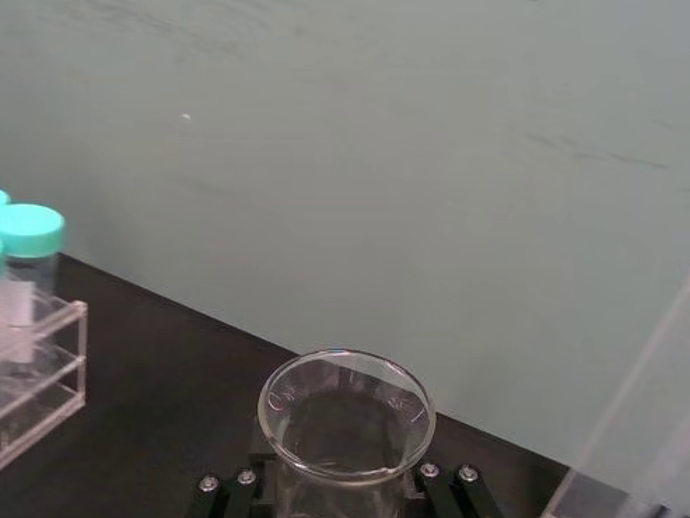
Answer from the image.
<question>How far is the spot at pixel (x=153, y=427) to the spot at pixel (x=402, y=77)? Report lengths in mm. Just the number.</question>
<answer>418</answer>
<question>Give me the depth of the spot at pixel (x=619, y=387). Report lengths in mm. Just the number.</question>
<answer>638</answer>
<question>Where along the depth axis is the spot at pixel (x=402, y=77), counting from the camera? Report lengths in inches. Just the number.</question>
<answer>22.5</answer>
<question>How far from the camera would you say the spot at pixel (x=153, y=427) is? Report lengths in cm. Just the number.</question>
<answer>32.5</answer>
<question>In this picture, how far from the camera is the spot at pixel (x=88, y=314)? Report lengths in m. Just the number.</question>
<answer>0.396</answer>
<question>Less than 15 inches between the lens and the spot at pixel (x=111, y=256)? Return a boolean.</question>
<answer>false</answer>
